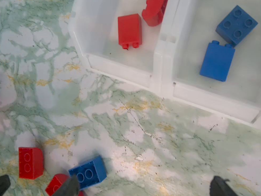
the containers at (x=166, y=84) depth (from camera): 20.6 centimetres
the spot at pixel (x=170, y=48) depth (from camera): 17.1 centimetres
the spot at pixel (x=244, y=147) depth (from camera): 22.1 centimetres
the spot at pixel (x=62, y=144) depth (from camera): 32.0 centimetres
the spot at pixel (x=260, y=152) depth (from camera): 21.5 centimetres
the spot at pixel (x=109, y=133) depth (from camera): 28.7 centimetres
